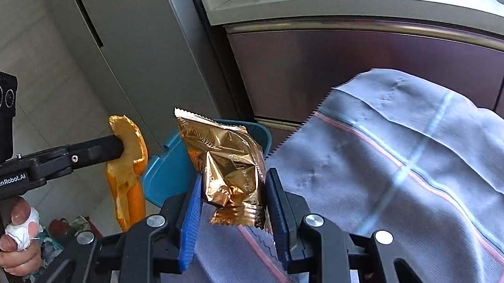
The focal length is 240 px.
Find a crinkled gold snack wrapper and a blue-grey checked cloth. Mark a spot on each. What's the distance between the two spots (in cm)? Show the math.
Crinkled gold snack wrapper: at (227, 160), depth ≈ 11.7 cm
Blue-grey checked cloth: at (423, 179), depth ≈ 15.2 cm
Difference in the image plane ≈ 17.2 cm
Depth difference = 15.2 − 11.7 = 3.5 cm
Straight-line distance = √(difference in the image plane² + depth difference²) = √(17.2² + 3.5²) = 17.6 cm
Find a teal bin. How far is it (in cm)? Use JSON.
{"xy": [170, 172], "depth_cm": 41.2}
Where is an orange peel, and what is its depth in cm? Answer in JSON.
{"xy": [127, 160], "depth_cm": 16.9}
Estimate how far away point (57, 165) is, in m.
0.128
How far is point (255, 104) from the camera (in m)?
0.723
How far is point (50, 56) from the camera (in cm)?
98.5
